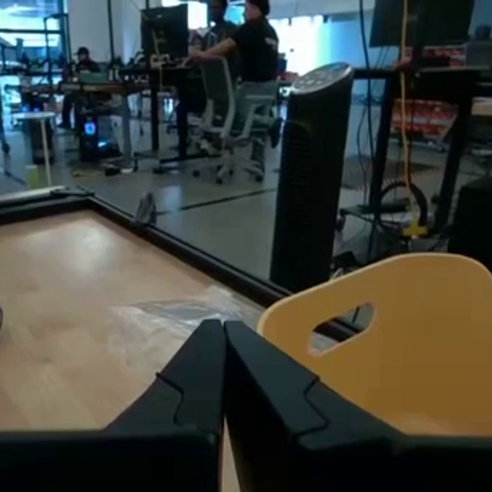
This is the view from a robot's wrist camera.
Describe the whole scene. A black gripper points over a light wooden surface with a dark raised edge, with a clear plastic bag lying on it and a yellow container with a handle hole on the right. A tall black tower stands just past the edge. Behind it is a busy workspace with desks, monitors, office chairs and a few people.
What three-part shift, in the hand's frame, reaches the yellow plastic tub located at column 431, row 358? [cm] right: 15.7 cm, down: 11.3 cm, forward: 16.7 cm
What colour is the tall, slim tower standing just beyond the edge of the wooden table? Black
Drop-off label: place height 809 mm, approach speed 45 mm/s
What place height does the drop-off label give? The label gives a place height of 809 mm.
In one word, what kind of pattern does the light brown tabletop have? Woodgrain
